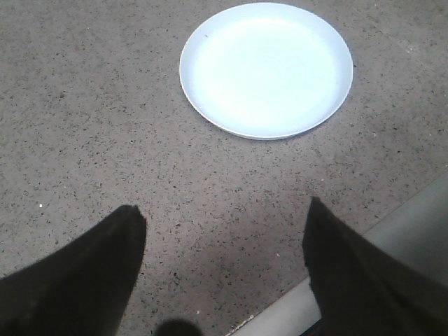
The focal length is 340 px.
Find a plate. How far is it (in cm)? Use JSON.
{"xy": [267, 69], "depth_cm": 38.3}
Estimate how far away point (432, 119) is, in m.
0.35
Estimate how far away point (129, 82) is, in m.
0.39
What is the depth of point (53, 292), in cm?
6.8
